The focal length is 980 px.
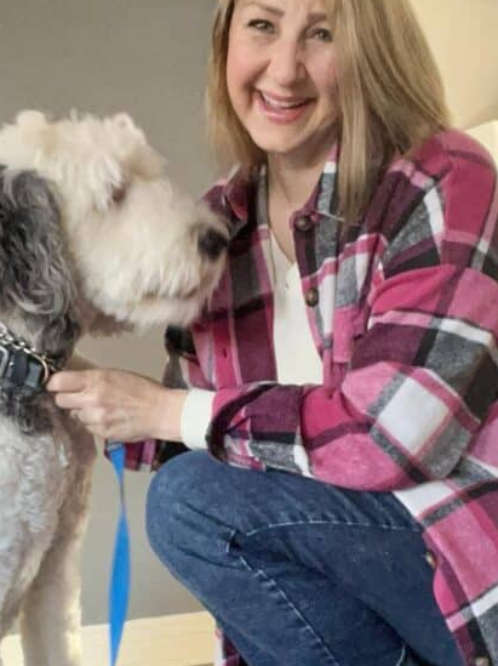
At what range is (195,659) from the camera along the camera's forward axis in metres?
2.95

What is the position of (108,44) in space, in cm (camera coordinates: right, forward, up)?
(-41, 296, 84)

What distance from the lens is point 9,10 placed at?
112 inches

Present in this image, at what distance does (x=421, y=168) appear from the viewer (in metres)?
1.50

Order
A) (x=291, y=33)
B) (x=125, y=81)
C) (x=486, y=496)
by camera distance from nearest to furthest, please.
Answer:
(x=486, y=496), (x=291, y=33), (x=125, y=81)

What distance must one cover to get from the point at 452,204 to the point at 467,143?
0.15 meters

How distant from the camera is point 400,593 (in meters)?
1.40

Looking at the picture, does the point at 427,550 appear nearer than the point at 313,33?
Yes

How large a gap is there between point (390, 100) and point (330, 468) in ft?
1.98

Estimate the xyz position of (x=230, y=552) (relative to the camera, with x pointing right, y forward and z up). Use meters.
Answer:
(-0.03, 1.40, -0.32)

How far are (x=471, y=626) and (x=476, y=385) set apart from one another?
1.07ft

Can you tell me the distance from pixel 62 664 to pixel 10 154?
0.77 metres

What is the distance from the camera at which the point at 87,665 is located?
277 cm

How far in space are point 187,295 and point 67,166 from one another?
25 centimetres

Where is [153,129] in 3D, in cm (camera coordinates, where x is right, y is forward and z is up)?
(-29, 301, 61)

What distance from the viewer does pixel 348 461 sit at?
1.33 m

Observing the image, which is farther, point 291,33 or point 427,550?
point 291,33

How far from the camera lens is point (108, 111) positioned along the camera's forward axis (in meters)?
2.97

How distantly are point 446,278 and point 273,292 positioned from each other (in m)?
0.39

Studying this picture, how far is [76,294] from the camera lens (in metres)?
1.41

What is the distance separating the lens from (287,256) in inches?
66.9

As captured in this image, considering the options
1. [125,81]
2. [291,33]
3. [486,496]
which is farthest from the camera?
[125,81]

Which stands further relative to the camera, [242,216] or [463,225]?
[242,216]
